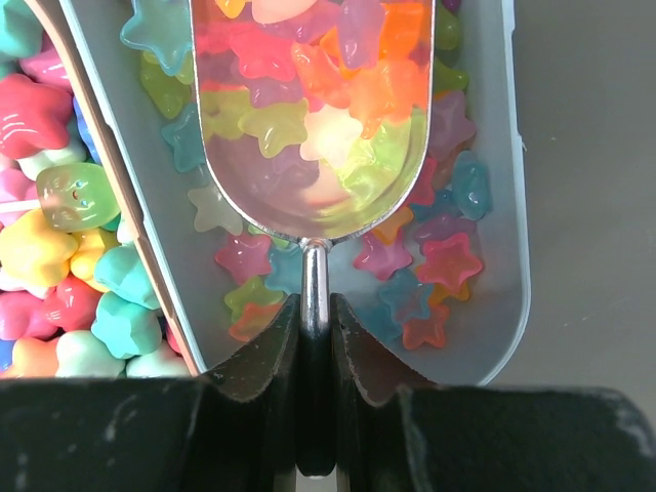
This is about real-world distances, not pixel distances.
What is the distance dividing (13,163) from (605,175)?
20.5 centimetres

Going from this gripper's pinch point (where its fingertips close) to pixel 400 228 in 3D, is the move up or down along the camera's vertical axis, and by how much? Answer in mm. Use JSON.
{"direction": "up", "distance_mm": 28}

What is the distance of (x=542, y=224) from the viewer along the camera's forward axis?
15.7 cm

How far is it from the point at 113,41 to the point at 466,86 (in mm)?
100

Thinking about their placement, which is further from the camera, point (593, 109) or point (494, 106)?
point (593, 109)

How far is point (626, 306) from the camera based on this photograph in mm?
170

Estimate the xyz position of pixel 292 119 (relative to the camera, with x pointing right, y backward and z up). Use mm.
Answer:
(-9, -106, 34)

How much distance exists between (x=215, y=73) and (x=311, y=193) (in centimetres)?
3.9

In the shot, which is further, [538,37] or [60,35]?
[538,37]

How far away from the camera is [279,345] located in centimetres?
9.7

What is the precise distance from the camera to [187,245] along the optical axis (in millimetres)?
120

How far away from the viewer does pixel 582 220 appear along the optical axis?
15.7 cm

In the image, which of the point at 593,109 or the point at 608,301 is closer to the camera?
the point at 593,109

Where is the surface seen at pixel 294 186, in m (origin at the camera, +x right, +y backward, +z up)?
(-0.009, -0.110, 0.017)

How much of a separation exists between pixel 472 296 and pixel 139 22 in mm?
133

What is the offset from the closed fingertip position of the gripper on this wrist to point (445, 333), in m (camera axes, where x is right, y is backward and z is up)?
(0.048, -0.001, -0.011)

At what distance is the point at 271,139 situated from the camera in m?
0.107

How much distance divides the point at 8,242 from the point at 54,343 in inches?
1.47

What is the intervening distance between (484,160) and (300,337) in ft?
0.255

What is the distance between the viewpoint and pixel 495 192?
122 millimetres

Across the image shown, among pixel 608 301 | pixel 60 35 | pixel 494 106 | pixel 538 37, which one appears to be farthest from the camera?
pixel 608 301

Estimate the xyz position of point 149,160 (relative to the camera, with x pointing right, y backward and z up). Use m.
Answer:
(-0.049, -0.109, 0.024)

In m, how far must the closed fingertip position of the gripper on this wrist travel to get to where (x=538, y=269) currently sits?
0.092

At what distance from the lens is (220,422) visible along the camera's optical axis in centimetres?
4.2

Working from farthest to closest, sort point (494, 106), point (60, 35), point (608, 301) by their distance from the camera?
point (608, 301), point (494, 106), point (60, 35)

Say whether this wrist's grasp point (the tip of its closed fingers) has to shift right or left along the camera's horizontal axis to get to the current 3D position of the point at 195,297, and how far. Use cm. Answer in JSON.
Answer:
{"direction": "left", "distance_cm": 3.6}

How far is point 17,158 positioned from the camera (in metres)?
0.114
